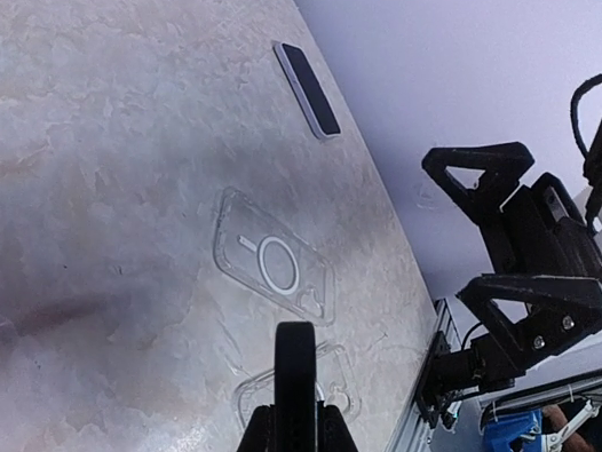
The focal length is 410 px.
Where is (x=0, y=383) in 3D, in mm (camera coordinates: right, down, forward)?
(-141, 75, 144)

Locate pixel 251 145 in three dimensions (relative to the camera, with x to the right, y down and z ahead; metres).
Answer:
(-0.049, -0.080, 0.395)

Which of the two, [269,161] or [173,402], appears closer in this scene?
[173,402]

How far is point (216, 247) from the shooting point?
0.30 meters

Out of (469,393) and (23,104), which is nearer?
(23,104)

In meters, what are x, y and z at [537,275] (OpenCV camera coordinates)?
(0.145, 0.030, 0.219)

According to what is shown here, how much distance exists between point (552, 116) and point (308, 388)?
72.7 centimetres

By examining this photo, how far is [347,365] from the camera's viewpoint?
0.40 meters

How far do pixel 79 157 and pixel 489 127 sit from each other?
66.7 centimetres

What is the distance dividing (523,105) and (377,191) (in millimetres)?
317

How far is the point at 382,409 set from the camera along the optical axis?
429 millimetres

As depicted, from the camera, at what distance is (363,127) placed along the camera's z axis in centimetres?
77.7

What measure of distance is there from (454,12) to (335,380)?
2.149 feet

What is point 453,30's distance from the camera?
0.65 metres

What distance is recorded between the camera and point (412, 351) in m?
0.56

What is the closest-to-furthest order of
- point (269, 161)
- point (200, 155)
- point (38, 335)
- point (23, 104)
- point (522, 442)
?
point (38, 335) → point (23, 104) → point (200, 155) → point (269, 161) → point (522, 442)

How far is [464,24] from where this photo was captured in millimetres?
637

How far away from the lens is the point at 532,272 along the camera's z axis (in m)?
0.22

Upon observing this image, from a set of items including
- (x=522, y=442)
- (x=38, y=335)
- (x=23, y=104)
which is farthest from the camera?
(x=522, y=442)

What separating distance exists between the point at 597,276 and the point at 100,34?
380 millimetres

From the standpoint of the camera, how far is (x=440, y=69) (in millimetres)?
681

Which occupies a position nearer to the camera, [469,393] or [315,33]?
[469,393]

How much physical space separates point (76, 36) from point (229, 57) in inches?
7.84
